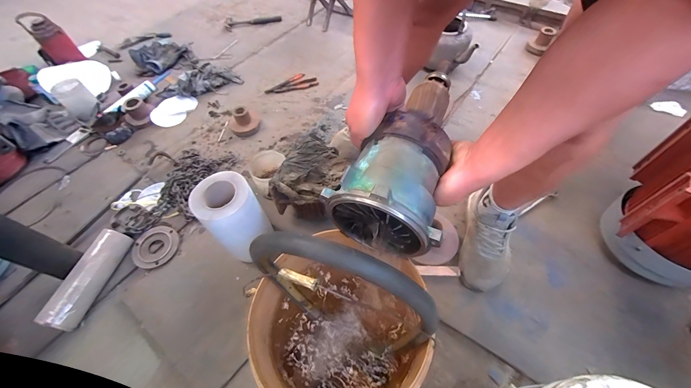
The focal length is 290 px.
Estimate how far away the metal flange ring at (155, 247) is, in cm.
90.4
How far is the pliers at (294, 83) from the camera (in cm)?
133.4
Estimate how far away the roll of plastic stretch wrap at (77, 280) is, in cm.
83.1
